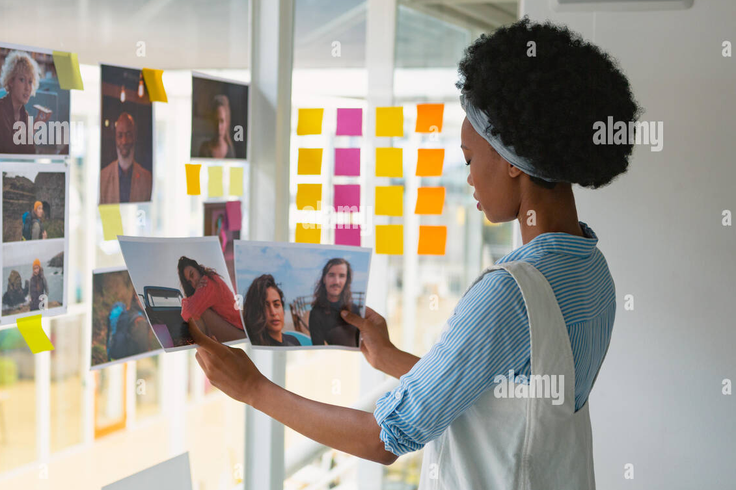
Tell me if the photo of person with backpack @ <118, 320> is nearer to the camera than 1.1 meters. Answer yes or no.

no

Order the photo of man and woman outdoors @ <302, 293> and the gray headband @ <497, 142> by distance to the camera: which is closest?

the gray headband

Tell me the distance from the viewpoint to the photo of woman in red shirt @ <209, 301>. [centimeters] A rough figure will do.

244 centimeters

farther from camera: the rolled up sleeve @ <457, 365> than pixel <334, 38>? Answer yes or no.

no

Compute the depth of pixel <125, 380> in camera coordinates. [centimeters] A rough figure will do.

281 centimeters

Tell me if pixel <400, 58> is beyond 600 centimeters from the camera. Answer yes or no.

no

